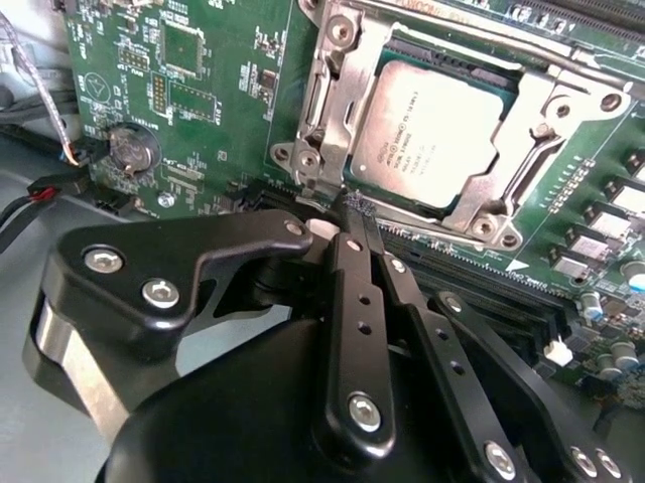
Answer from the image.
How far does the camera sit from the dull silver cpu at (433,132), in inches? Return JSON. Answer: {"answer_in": 5.0}
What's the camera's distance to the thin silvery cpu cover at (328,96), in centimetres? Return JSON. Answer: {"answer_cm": 13.3}
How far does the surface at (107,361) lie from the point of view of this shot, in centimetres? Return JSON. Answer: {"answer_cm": 6.6}
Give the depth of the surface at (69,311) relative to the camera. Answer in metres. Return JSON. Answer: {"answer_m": 0.069}
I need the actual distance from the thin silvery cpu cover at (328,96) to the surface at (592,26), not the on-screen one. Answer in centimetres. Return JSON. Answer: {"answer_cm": 7.6}
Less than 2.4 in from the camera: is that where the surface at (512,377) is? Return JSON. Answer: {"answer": false}
